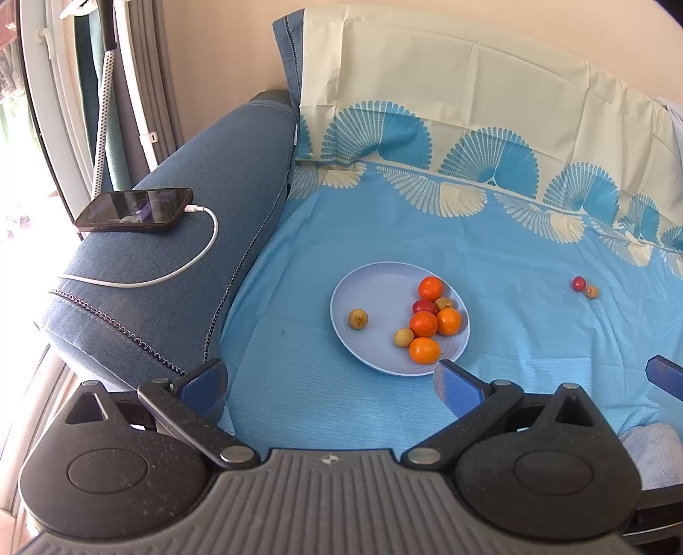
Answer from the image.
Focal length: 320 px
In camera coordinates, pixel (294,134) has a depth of 0.66 m.
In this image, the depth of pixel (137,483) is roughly 0.05 m.
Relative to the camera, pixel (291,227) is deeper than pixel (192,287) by 0.23 m.
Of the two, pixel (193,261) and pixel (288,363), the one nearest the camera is pixel (193,261).
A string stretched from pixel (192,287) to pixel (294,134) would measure 0.49 m.
